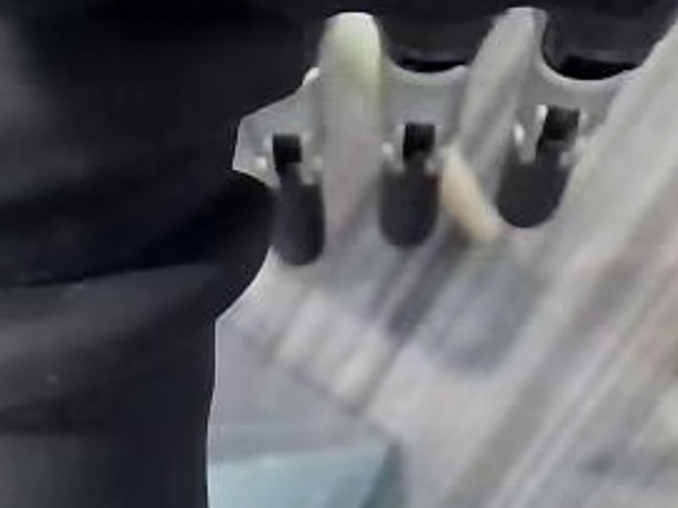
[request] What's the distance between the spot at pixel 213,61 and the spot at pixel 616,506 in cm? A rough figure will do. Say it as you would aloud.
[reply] Sixty centimetres
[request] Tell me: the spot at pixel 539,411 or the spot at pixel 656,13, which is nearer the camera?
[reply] The spot at pixel 656,13
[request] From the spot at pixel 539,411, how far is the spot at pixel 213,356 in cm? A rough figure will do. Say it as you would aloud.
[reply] Fifty-six centimetres
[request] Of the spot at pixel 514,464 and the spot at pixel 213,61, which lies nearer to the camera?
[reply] The spot at pixel 213,61
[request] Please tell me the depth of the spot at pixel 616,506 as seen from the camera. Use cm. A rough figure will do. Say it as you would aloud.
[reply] Fifty-seven centimetres
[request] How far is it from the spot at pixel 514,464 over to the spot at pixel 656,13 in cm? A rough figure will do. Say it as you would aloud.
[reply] Fifty-five centimetres
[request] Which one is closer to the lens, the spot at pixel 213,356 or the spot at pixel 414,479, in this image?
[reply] The spot at pixel 213,356
